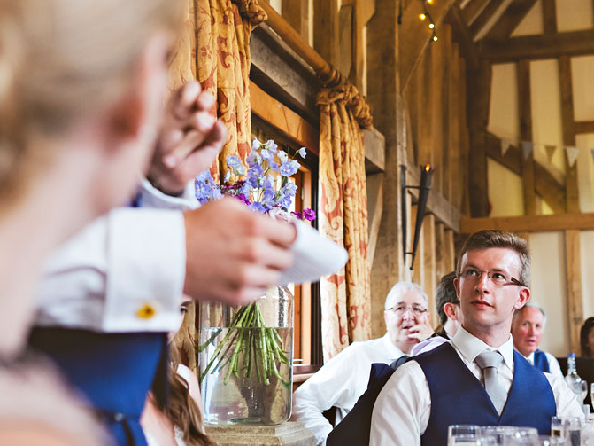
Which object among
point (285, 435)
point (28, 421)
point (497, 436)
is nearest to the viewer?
point (28, 421)

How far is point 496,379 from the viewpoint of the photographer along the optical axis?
2099 mm

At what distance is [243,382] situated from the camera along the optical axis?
2.00 meters

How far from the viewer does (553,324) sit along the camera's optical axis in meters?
8.58

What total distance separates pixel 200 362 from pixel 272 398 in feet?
0.71

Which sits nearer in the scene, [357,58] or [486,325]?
[486,325]

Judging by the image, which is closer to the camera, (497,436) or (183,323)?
(497,436)

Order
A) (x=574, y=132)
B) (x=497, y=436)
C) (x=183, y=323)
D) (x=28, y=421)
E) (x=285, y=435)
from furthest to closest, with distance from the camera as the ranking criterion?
(x=574, y=132) → (x=183, y=323) → (x=285, y=435) → (x=497, y=436) → (x=28, y=421)

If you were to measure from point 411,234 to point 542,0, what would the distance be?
4.38 metres

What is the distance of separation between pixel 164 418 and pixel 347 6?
4294 millimetres

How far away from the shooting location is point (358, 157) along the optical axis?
15.4 feet

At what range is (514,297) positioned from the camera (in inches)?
91.5

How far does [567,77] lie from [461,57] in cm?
128

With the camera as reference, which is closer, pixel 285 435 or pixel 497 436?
pixel 497 436

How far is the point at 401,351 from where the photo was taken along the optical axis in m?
3.73

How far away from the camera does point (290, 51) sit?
12.7 feet

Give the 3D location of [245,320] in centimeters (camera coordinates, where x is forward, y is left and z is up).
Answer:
(204, 14, -27)

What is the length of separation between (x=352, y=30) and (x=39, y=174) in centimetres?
512

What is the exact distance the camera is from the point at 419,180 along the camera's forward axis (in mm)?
6775

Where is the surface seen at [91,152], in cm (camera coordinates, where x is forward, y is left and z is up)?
(31, 9, 3)

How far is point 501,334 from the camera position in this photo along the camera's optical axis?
7.35ft

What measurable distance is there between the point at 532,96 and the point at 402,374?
7761 mm

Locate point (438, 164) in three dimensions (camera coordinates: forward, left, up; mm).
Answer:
(7851, -1485, 612)
